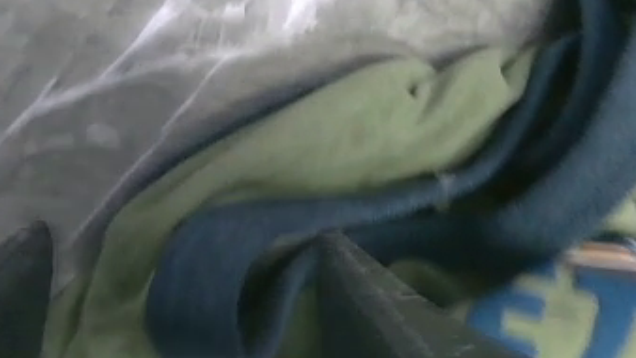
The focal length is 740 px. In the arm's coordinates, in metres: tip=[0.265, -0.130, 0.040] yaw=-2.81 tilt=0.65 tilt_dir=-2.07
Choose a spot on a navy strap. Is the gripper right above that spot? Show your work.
Navy strap: at (588, 127)
Where the gripper would land: (144, 205)
Offset right in the picture ≈ 0.104 m
Offset up in the picture ≈ 0.011 m
Picture right, in the arm's axes = (cos(yaw), sin(yaw)) = (cos(-2.81), sin(-2.81)) = (-0.946, -0.326)
Picture up, in the arm's axes = (-sin(yaw), cos(yaw)) = (0.326, -0.946)
Move = offset right × picture right + offset up × picture up = 0.104 × (-0.946, -0.326) + 0.011 × (0.326, -0.946) = (-0.095, -0.044) m
Target = tip + move = (0.265, -0.130) + (-0.095, -0.044) = (0.170, -0.174) m
Length of the move = √((-0.095)² + (-0.044)²) = 0.105 m
Lined up (within 0.02 m)? 0.105 ≥ 0.02, so no
